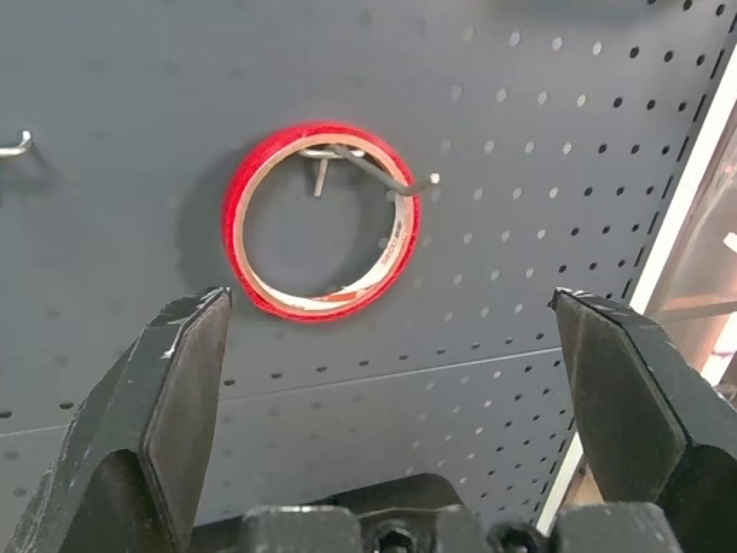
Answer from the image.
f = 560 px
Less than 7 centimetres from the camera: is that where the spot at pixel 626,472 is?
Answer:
nope
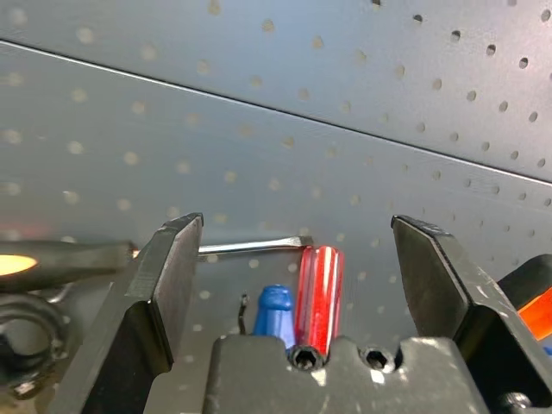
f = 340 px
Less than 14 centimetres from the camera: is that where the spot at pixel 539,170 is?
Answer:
nope
